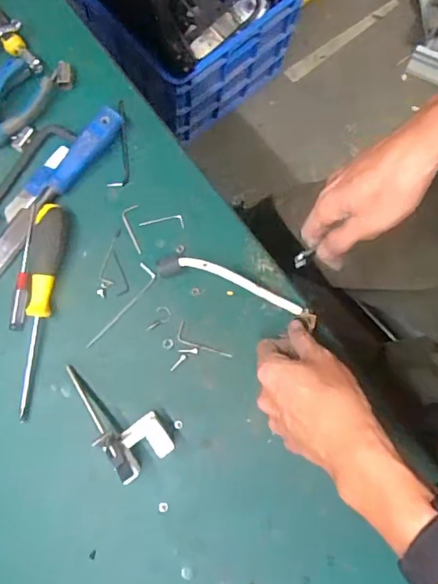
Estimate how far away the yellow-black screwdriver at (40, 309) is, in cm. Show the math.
Edges: (62, 206), (19, 420)
True size across the view ≈ 21.2 cm
Apparent size = sqrt((62 - 19)^2 + (420 - 206)^2) = 218 px
Focal length ≈ 490 px
Distance = focal length * true size / apparent size = 490 * 21.2 / 218 = 47.7 cm
